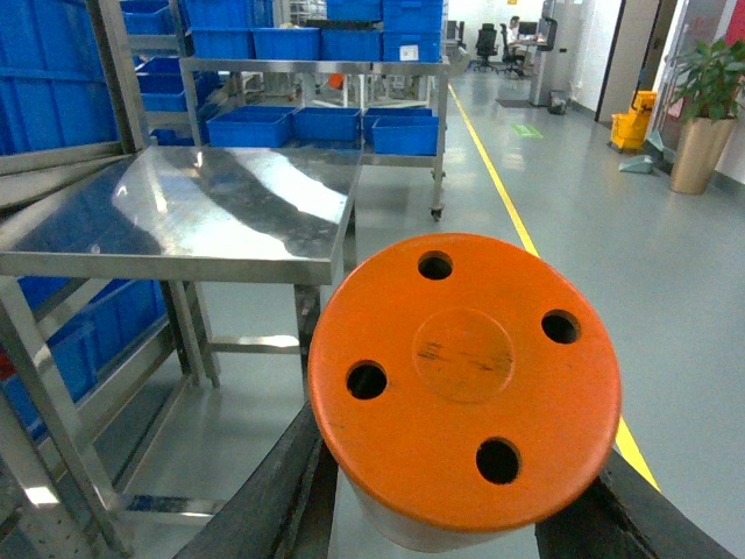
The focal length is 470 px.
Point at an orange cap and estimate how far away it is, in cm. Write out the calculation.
Location: (465, 372)
Endpoints: (323, 313), (607, 455)
Size in the image = √((607 - 323)² + (455 - 313)²) = 318 px
True size ≈ 4.4 cm
Depth = focal length × true size / size in the image = 470 × 4.4 / 318 = 6.5 cm
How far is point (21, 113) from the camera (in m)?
0.874
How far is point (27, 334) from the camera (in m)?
0.730
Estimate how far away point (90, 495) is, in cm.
91.8
